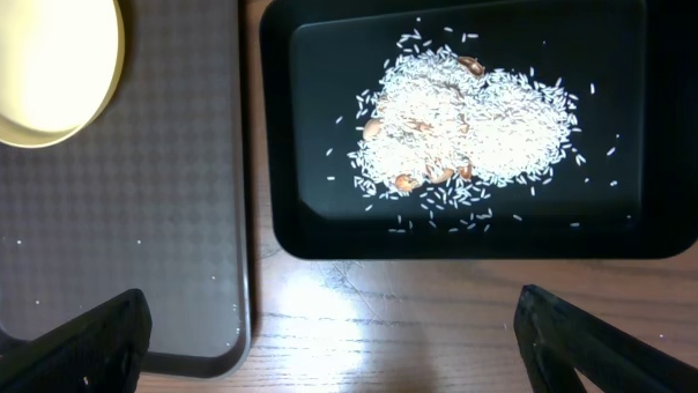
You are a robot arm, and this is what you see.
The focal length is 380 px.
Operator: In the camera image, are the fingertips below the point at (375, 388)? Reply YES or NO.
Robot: NO.
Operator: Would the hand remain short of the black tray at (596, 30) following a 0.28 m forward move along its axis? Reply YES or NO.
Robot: NO
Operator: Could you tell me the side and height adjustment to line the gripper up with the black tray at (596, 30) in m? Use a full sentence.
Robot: Relative to where the gripper currently aims, the black tray at (596, 30) lies 0.185 m right and 0.061 m up.
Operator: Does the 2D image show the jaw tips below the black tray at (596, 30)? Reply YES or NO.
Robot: YES.
